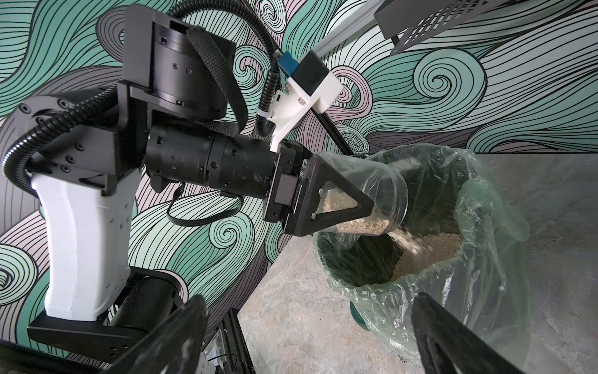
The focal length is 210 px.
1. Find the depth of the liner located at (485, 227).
approx. 17.6 cm
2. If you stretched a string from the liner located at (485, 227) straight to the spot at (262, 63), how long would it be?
approx. 74.5 cm
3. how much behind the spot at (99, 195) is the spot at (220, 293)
approx. 56.2 cm
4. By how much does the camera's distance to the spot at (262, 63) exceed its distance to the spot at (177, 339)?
approx. 63.7 cm
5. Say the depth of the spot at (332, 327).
approx. 46.2 cm
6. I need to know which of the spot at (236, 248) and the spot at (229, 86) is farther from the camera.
the spot at (236, 248)
